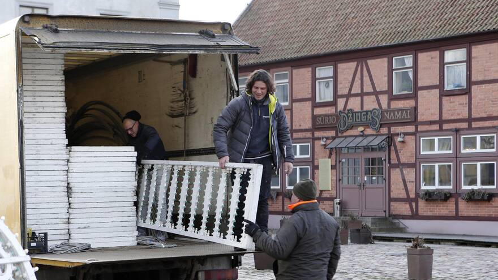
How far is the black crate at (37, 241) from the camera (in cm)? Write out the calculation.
Endpoints: (34, 231), (34, 253)
Physical size ≈ 20.6 cm
Apparent size = 253 − 231 = 22 px
Focal length ≈ 840 px
Distance = focal length × physical size ÷ apparent size = 840 × 20.6 ÷ 22 = 786.5 cm
